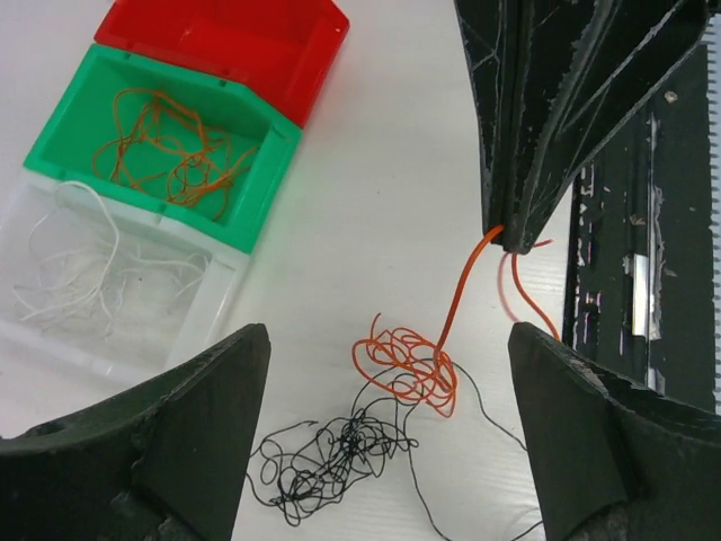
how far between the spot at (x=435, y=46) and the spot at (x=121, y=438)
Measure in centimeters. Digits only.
48.3
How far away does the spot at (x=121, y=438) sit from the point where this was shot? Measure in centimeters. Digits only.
7.1
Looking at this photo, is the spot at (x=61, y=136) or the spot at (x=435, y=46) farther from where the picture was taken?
spot at (x=435, y=46)
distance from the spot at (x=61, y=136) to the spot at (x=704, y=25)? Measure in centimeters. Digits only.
44.0
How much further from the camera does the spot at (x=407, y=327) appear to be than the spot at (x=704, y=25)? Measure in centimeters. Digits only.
28.9
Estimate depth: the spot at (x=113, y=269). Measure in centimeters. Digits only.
43.4
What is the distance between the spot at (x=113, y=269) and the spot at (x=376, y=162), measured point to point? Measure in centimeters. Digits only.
25.0
